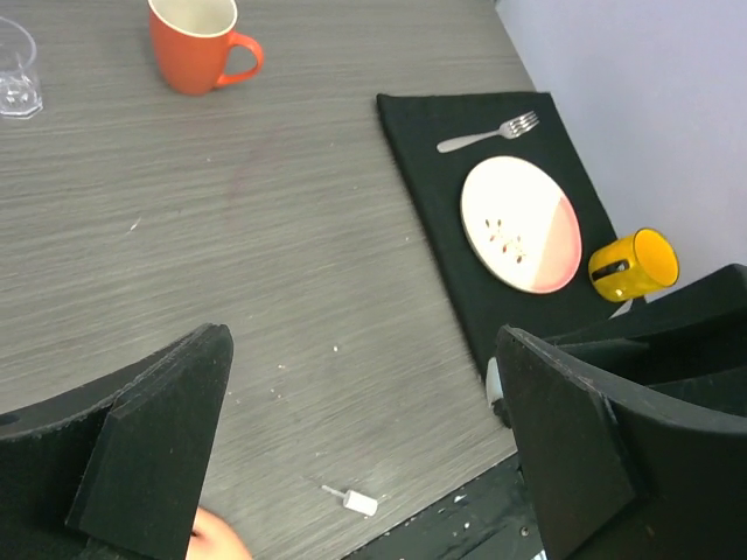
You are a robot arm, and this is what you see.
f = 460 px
<question>The orange mug within 30 cm of the fingers' ends?</question>
<answer>No</answer>
